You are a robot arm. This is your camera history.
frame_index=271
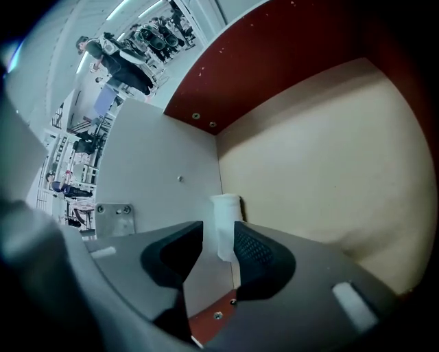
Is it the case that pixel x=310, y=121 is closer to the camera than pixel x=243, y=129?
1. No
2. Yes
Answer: 2
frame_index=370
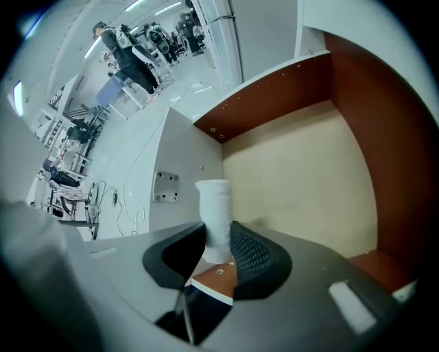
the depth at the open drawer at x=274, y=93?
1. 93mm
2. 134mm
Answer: 2
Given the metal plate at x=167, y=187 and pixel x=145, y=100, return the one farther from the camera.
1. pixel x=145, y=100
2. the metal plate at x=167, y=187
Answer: 1
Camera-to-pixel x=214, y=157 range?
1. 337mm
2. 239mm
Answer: 2
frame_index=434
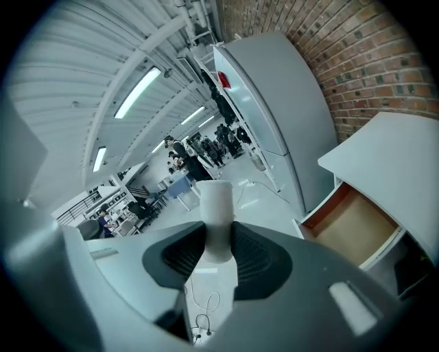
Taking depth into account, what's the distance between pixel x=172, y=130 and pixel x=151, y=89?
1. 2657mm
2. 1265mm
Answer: 1
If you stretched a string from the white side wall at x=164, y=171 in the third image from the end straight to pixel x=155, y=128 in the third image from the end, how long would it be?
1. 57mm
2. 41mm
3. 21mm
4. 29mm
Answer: 1
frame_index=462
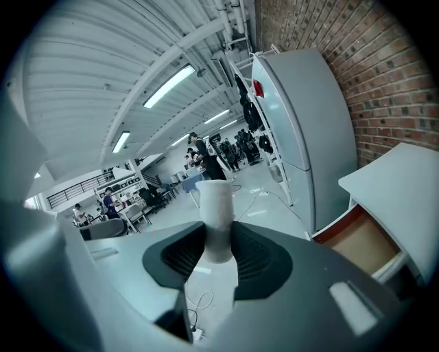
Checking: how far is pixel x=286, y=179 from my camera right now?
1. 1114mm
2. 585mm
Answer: 1
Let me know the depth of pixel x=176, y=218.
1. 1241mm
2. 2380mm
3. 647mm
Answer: 2
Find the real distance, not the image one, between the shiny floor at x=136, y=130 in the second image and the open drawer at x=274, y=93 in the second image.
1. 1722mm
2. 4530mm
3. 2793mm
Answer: 1
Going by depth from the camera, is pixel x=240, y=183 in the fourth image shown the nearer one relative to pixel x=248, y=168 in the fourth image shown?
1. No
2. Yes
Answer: 2
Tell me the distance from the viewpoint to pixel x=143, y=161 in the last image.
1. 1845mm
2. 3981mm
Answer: 2
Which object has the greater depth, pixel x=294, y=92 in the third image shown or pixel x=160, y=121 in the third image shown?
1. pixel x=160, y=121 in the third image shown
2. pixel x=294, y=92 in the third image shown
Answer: 1
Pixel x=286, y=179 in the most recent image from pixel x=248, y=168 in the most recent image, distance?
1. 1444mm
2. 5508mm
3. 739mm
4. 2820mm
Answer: 4
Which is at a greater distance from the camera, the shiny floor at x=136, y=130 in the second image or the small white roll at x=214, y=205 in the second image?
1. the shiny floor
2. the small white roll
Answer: 1
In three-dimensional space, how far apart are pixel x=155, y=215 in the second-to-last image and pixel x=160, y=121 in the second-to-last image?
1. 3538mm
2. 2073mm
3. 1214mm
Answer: 1
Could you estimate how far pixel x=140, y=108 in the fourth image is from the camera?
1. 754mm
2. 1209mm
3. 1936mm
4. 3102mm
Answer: 3
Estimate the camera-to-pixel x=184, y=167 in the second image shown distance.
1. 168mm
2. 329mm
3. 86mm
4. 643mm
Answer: 1
